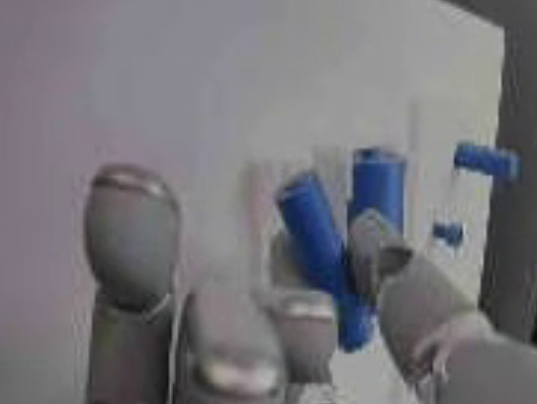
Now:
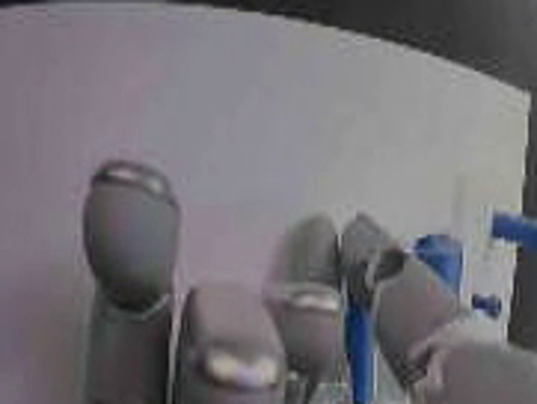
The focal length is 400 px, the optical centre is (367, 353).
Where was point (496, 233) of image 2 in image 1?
[460, 161]
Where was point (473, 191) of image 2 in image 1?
[433, 118]
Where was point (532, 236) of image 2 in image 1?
[496, 164]
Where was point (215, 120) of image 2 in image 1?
[158, 28]
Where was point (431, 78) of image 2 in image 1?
[390, 2]
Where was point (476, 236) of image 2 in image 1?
[433, 159]
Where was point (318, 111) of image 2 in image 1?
[264, 23]
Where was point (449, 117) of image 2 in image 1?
[410, 42]
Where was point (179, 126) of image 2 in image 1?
[124, 32]
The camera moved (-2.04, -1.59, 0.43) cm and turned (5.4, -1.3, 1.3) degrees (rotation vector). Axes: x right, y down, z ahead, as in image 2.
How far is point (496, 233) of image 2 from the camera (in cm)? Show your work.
Same point in image 1: (460, 161)
Lens distortion: too large to triangulate
Estimated depth: about 27.8 cm
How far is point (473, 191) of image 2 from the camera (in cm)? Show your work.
Same point in image 1: (433, 118)
Lens distortion: too large to triangulate
Estimated depth: about 25.4 cm
